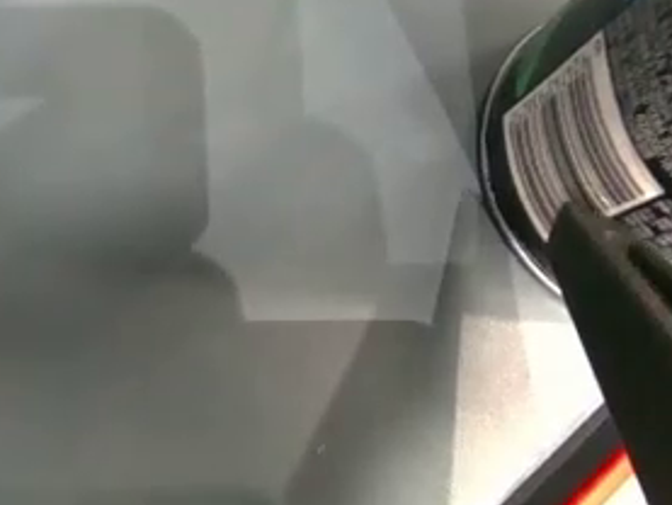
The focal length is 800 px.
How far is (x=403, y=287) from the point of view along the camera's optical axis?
158mm

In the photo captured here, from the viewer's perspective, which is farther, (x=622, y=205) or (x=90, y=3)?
(x=90, y=3)

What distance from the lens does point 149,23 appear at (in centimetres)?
16.1

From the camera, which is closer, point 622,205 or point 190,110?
point 622,205

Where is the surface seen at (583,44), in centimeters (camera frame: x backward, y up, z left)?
(-12.9, 3.1, -3.7)

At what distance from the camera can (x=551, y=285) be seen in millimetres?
162

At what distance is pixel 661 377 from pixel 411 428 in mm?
55

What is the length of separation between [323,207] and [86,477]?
0.069 meters

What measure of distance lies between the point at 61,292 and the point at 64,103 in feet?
0.128

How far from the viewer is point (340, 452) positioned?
0.148m

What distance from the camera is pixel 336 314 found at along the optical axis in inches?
6.07

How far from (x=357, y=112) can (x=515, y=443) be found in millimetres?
70

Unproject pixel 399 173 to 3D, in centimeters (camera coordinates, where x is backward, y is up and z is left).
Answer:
(-16.2, 1.6, -1.2)

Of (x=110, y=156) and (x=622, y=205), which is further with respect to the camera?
(x=110, y=156)

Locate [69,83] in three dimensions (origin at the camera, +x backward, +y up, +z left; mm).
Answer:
(-155, 34, 54)

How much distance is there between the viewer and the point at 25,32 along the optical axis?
15.6 centimetres

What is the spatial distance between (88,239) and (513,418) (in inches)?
3.43

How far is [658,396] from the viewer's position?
4.22 inches

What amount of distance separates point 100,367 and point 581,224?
0.282ft

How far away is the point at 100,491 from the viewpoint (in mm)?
139

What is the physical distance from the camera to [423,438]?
0.497ft
